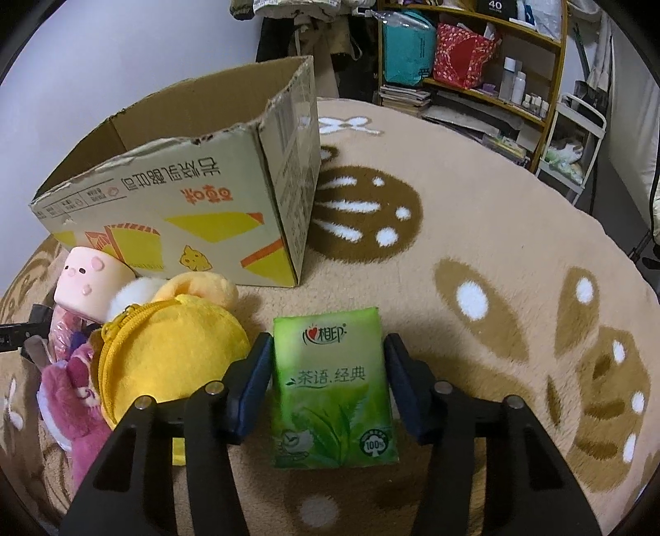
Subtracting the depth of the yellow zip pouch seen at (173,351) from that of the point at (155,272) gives 76 mm.
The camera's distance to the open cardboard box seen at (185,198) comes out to 99 mm.
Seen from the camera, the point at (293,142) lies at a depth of 123 mm.
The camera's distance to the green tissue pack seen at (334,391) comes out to 95 mm.
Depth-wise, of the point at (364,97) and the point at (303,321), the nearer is the point at (303,321).
